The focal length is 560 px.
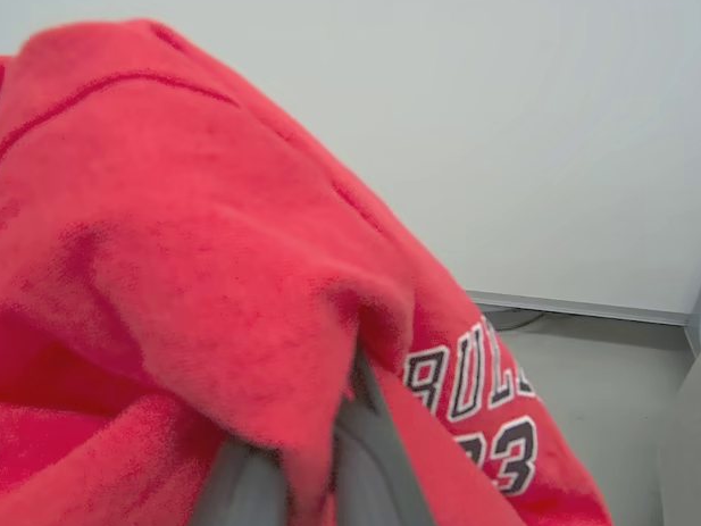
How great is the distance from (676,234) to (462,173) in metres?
0.256

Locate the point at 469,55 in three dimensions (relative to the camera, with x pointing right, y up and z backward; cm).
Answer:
(12.4, 21.9, -60.8)

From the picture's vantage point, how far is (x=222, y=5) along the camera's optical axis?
25.20 inches

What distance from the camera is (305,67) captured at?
2.160 ft

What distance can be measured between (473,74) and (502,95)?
0.132ft

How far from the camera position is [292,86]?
674 mm

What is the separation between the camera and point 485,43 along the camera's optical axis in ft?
1.961

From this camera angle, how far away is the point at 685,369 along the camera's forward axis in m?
0.745

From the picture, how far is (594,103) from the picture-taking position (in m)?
0.604

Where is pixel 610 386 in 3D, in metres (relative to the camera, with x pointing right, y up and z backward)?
(0.336, -0.161, -0.729)

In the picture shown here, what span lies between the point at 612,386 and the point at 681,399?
272 mm

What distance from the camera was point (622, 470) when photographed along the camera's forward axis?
2.046ft

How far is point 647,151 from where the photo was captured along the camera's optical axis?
620 millimetres

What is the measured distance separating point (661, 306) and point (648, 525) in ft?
0.917

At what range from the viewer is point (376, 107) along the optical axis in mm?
664

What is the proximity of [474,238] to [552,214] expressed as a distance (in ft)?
0.321

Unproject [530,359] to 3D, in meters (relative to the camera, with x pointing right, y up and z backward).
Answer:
(0.246, -0.134, -0.775)
